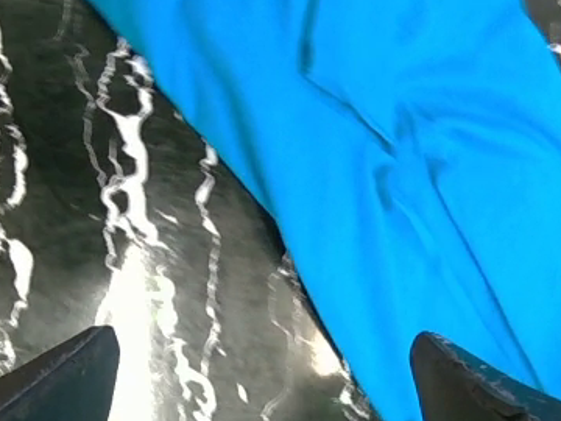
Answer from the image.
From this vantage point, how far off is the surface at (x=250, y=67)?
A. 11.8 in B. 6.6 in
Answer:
A.
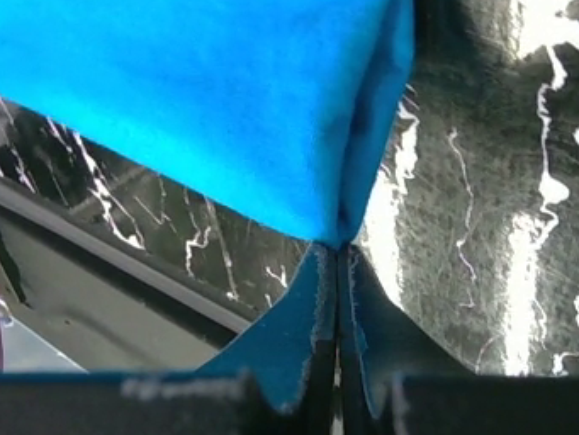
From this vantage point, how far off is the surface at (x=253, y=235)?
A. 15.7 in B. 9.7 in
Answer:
B.
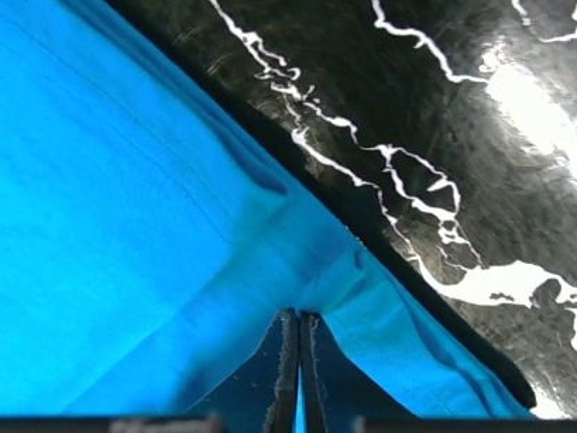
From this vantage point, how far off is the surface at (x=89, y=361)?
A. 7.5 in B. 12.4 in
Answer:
A.
